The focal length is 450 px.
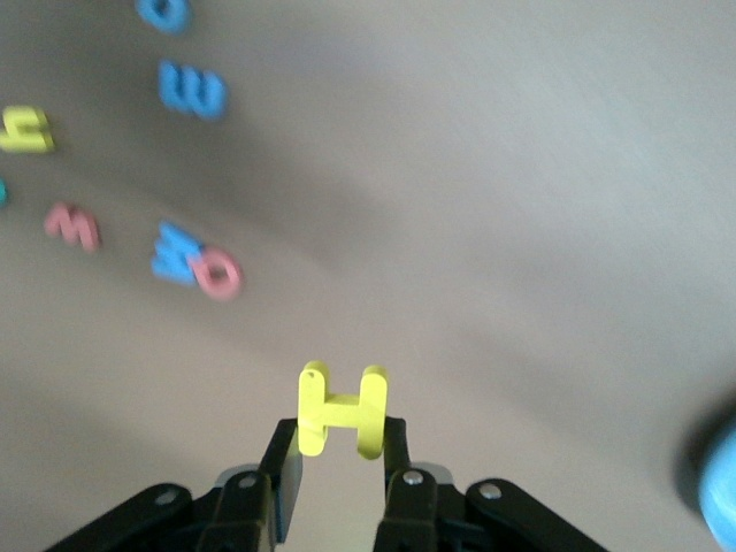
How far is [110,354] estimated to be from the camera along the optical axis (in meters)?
0.371

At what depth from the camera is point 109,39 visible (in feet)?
0.878

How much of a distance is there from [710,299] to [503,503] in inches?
11.30

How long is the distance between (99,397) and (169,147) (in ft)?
0.798

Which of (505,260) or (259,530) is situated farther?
(505,260)

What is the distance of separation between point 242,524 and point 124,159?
11.07 inches

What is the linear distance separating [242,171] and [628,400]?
1.096ft

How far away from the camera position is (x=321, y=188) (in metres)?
0.295

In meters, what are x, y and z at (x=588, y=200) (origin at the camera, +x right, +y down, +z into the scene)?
(0.139, -0.049, 0.283)

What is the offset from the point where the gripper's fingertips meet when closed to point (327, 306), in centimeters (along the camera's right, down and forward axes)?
(-2.1, -3.8, 16.9)

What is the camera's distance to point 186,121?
11.18 inches

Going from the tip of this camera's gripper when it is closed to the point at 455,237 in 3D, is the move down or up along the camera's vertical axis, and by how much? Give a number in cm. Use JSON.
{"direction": "up", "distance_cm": 8.7}

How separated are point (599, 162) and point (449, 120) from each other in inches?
3.82

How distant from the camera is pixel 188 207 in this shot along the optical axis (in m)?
0.309

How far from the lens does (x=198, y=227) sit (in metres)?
0.314

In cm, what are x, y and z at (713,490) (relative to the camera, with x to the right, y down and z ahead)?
(27.2, 16.9, 35.0)

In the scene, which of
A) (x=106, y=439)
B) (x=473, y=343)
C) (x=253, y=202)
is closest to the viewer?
(x=253, y=202)

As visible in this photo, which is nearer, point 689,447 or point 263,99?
point 263,99

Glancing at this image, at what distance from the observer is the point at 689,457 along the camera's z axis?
1.180 feet

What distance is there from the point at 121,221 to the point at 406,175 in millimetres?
206

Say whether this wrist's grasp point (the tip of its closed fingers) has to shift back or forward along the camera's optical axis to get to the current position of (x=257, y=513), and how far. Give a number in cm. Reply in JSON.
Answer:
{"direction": "back", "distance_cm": 6.3}

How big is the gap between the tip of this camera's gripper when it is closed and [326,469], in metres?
0.269

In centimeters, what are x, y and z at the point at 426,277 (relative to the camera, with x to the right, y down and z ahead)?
(3.9, 0.0, 31.5)

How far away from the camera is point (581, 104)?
10.22 inches

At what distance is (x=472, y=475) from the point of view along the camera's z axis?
39.1 cm

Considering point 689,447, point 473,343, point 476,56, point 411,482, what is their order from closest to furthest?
point 411,482, point 476,56, point 473,343, point 689,447

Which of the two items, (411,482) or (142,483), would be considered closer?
(411,482)
